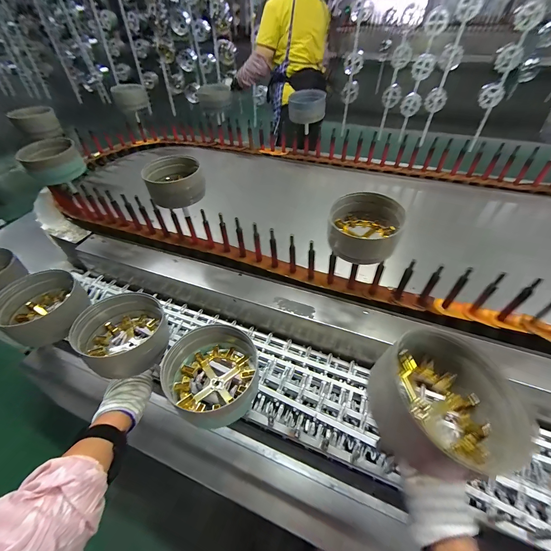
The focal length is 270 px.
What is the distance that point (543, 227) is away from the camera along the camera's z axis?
3.230 ft

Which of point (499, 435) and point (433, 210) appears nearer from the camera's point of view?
point (499, 435)

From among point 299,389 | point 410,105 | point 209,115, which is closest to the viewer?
point 299,389

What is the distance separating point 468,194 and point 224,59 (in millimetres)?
2168

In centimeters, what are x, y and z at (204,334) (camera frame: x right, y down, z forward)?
(-11.8, 9.7, 43.8)

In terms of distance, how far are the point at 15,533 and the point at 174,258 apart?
66.1cm

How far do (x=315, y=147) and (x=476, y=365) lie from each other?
40.43 inches

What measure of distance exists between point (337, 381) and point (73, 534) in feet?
1.647

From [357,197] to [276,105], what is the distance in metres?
1.423

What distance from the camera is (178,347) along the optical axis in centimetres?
42.0

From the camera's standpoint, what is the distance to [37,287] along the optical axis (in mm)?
540

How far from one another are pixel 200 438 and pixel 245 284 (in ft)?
1.442

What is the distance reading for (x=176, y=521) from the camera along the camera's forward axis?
989 millimetres

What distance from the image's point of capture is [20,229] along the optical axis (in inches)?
48.96

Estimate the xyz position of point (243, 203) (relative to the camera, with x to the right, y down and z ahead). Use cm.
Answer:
(-17.7, -40.6, 149.0)

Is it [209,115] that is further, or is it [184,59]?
[184,59]

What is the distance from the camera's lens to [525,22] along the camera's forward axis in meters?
1.402

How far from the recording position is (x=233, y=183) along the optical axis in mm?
1386

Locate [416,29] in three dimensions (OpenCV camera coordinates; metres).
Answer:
(0.865, -1.504, 1.627)

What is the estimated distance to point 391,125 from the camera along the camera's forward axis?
196.6 centimetres

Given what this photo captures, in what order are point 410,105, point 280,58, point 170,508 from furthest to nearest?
point 410,105 > point 280,58 > point 170,508

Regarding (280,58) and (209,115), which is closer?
(209,115)

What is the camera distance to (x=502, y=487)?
508 mm
